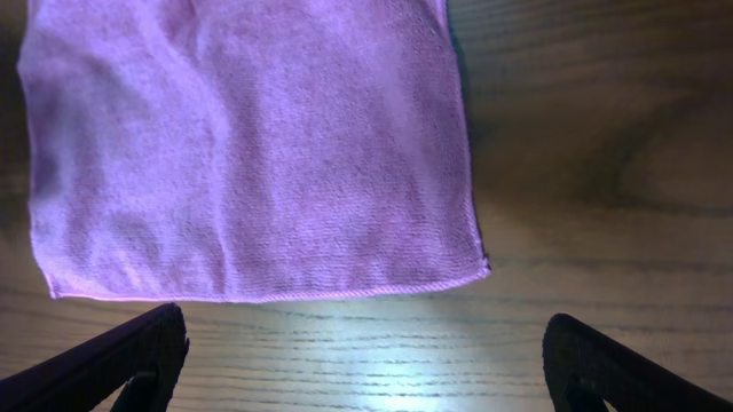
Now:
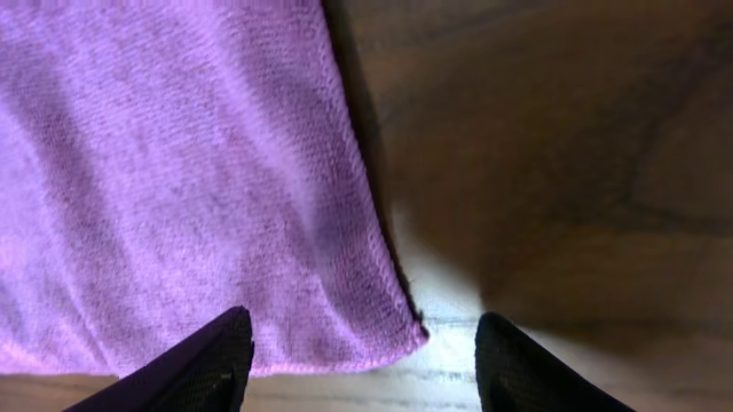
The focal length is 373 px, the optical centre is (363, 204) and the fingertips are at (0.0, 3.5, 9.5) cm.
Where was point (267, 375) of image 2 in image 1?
[369, 295]
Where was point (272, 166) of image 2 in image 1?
[404, 152]
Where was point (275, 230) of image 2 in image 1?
[400, 191]
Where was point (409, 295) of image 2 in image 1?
[482, 241]
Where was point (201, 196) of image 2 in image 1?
[347, 166]
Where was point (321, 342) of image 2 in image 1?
[416, 270]
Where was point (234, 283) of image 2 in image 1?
[362, 224]
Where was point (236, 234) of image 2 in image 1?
[371, 191]
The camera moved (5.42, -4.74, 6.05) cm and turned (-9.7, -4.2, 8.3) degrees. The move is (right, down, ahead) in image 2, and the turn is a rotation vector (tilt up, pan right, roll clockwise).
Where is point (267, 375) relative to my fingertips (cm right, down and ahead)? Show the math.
Same point in image 1: (369, 295)
Lens distortion: small
Corrected for the turn = (369, 295) rotated by (9.7, 4.2, -8.3) degrees = (404, 227)
Shift in y = 227 - 375 = -148 px
Pixels from centre = 227 - 204 = 23 px
Depth = (focal length * move down - pixels from centre * move ahead) / shift = (373 * (-4.74) - 23 * 6.05) / (-148) = (-1768.02 - 139.15) / (-148) = -1907.17 / (-148) = 12.9 cm
Right of the camera = (x - centre x) * depth / focal length = (267 - 363) * 12.9 / 373 = -3.3 cm
Down from the camera = (y - centre y) * depth / focal length = (375 - 204) * 12.9 / 373 = 5.9 cm
Offset = (right, down, depth) - fingertips = (-3.3, 5.9, 12.9) - (0.0, 3.5, 9.5) = (-3.3, 2.4, 3.4) cm
Between the fingers? no
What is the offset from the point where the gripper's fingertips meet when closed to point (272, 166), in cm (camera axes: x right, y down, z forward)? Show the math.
Same point in image 1: (404, 152)
Lens distortion: small
Corrected for the turn = (404, 152) rotated by (9.7, 4.2, -8.3) degrees = (421, 77)
Shift in x = 421 - 272 = 149 px
Pixels from centre = 421 - 363 = 58 px
Depth = (focal length * move right - pixels from centre * move ahead) / shift = (373 * 5.42 - 58 * 6.05) / 149 = (2021.66 - 350.9) / 149 = 1670.76 / 149 = 11.2 cm
Right of the camera = (x - centre x) * depth / focal length = (272 - 363) * 11.2 / 373 = -2.7 cm
Down from the camera = (y - centre y) * depth / focal length = (166 - 204) * 11.2 / 373 = -1.1 cm
Offset = (right, down, depth) - fingertips = (-2.7, -1.1, 11.2) - (0.0, 3.5, 9.5) = (-2.7, -4.6, 1.7) cm
Between the fingers? no
